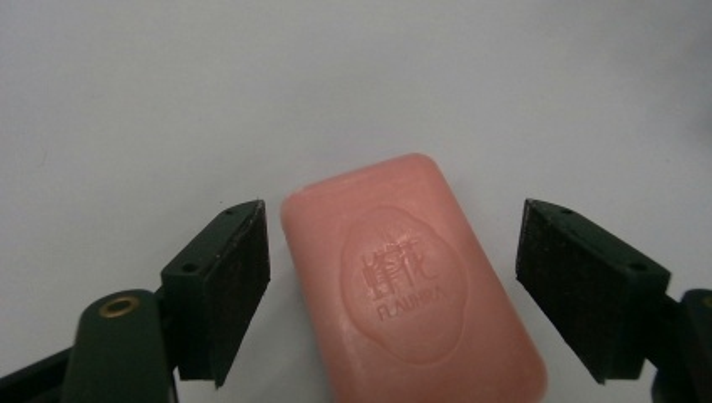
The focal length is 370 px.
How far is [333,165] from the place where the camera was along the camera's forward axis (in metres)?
0.15

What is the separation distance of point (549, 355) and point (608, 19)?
16.7 centimetres

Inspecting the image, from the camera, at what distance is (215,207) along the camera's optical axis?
0.14 meters

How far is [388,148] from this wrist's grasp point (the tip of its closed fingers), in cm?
4.6

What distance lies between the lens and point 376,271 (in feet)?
0.32

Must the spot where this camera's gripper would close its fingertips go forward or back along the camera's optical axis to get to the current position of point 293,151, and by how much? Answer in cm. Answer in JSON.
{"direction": "forward", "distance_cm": 3.6}

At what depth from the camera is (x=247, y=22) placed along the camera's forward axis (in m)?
0.18

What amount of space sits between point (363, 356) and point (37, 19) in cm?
23.7

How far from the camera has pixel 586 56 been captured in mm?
169

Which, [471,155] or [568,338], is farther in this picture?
[471,155]

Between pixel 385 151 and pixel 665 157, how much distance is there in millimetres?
111

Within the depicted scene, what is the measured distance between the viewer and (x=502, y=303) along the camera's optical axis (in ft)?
0.31

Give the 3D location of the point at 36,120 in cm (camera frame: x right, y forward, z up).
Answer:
(-14.2, 16.0, 3.6)

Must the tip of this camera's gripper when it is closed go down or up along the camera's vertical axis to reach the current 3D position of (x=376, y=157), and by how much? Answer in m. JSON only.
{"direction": "up", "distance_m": 0.025}

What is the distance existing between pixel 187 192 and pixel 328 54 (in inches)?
3.56

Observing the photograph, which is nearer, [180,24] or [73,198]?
[73,198]

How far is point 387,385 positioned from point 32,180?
15.9 cm

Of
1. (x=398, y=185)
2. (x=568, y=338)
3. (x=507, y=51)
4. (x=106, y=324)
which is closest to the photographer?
(x=106, y=324)

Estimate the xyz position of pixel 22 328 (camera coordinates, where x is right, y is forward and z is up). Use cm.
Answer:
(-11.1, 12.1, -4.2)

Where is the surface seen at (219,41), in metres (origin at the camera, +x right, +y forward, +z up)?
(-0.068, 0.179, 0.080)

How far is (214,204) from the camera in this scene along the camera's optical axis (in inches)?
5.50

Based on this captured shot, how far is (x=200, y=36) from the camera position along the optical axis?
181mm

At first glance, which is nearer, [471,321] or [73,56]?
[471,321]

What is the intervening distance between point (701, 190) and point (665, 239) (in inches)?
1.09

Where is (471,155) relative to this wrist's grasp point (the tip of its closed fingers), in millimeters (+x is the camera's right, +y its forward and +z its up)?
(36, 33, 26)

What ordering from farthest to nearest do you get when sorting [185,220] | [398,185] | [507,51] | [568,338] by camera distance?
[507,51], [185,220], [398,185], [568,338]

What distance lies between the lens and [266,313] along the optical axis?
0.12 meters
